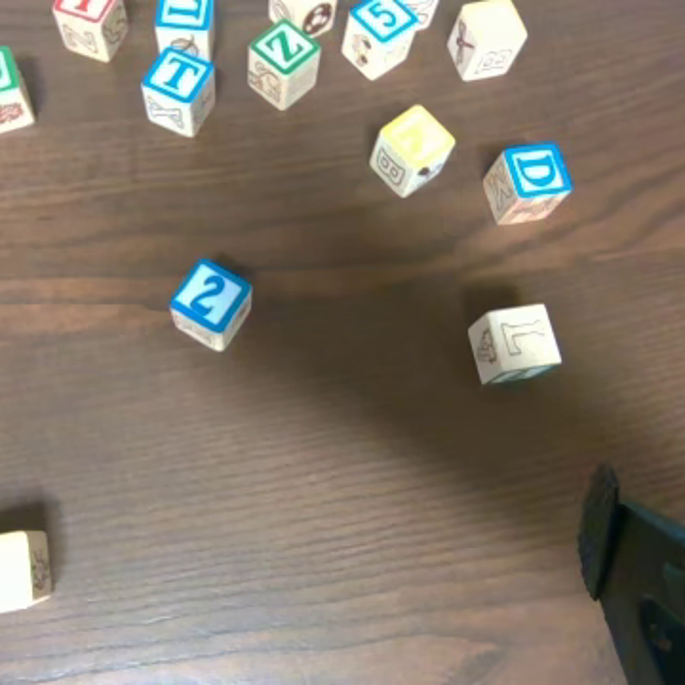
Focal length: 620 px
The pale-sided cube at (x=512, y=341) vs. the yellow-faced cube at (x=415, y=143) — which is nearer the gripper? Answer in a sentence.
Relative to the fingertips, the closer of the pale-sided cube at (x=512, y=341) and the yellow-faced cube at (x=415, y=143) is the pale-sided cube.

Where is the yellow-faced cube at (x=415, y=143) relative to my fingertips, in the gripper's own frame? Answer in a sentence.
Measured from the fingertips in the end effector's frame, the yellow-faced cube at (x=415, y=143) lies 7.8 cm to the right, 3.0 cm up and 26.7 cm forward.

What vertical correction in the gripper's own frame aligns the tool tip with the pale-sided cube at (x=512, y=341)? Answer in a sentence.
The up/down move of the end effector in its own frame that lines it up with the pale-sided cube at (x=512, y=341) is 5.1 cm down.

